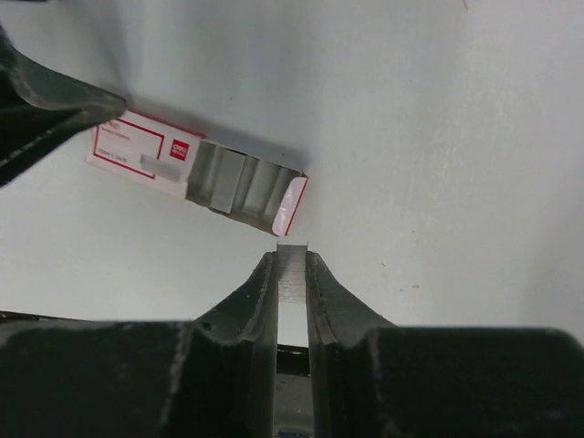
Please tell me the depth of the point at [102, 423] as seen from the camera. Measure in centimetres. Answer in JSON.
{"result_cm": 2.9}
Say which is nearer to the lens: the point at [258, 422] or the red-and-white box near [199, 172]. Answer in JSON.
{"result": "point at [258, 422]"}
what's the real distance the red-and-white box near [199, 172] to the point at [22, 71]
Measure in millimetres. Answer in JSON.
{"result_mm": 92}
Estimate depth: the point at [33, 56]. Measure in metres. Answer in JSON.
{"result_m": 0.205}
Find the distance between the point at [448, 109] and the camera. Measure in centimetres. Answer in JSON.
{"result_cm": 18.2}
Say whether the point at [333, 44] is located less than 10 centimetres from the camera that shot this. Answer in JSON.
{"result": false}
